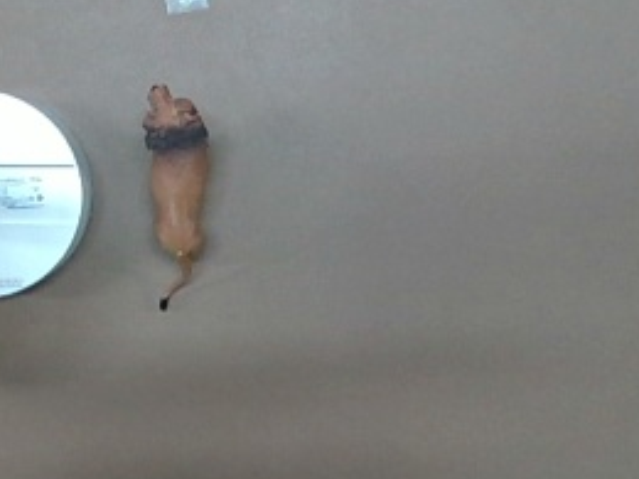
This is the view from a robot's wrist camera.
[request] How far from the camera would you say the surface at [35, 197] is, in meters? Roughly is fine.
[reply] 0.53 m
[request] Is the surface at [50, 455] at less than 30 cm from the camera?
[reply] No
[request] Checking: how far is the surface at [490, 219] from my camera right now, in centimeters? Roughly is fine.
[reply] 58 cm
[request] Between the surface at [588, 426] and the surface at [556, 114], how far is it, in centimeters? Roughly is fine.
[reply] 19 cm
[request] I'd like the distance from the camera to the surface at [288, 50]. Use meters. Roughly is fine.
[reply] 0.56 m
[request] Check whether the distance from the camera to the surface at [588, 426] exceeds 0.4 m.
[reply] Yes
